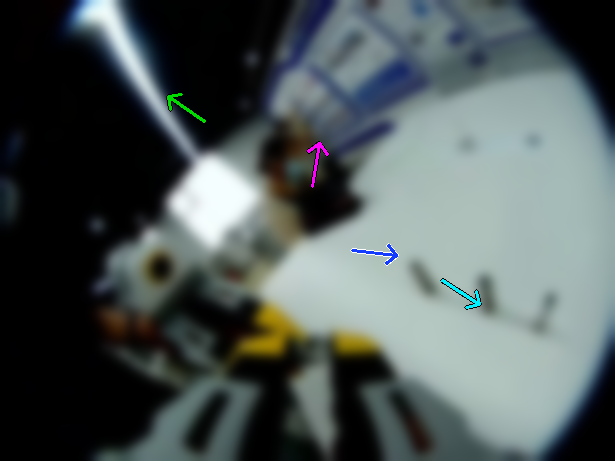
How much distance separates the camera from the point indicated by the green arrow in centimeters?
184 centimetres.
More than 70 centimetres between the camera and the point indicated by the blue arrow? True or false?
False.
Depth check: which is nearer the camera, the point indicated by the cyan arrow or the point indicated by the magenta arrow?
The point indicated by the cyan arrow.
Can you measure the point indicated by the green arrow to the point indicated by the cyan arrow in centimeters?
355 centimetres.
